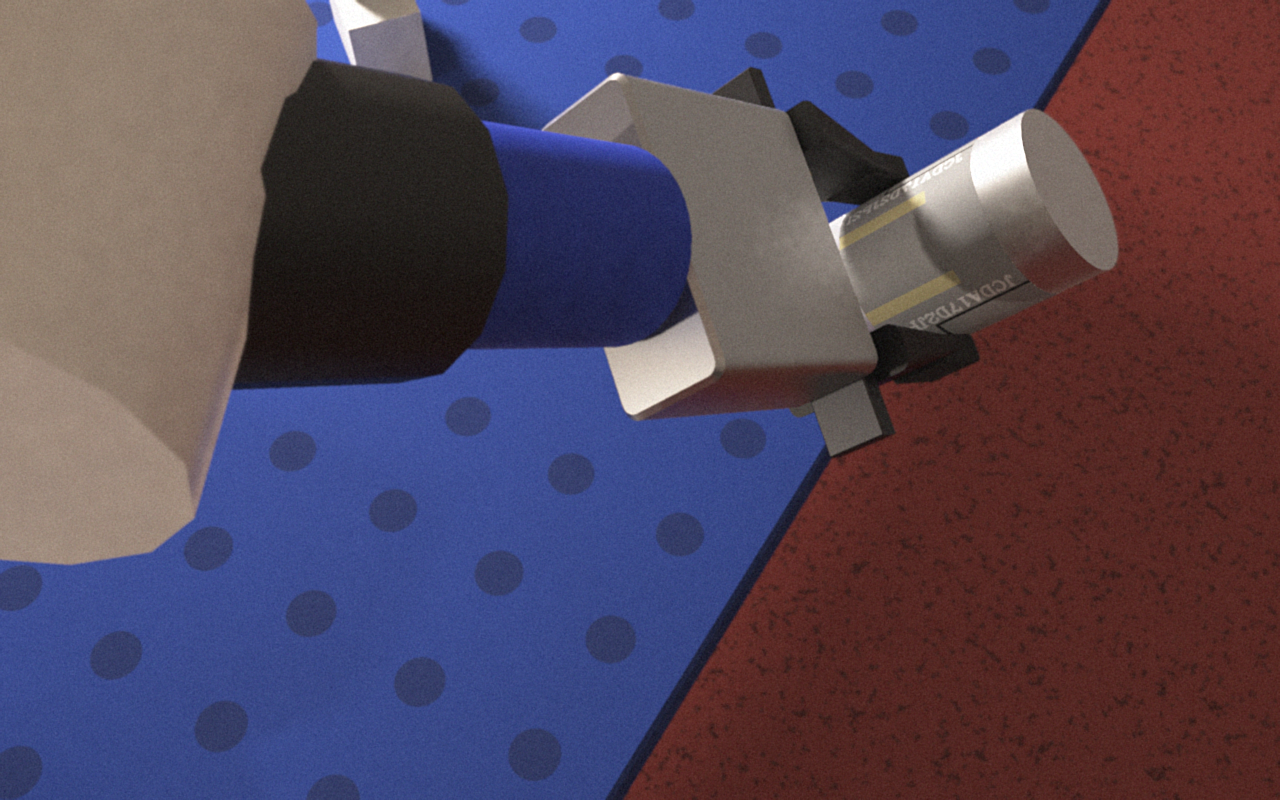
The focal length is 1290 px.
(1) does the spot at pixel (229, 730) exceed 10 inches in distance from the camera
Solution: Yes.
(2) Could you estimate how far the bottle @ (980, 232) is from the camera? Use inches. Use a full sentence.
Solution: The camera sees the bottle @ (980, 232) at a depth of 13.2 inches.
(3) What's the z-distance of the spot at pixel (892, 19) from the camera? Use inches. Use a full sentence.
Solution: The spot at pixel (892, 19) appears at a camera distance of 27.0 inches.
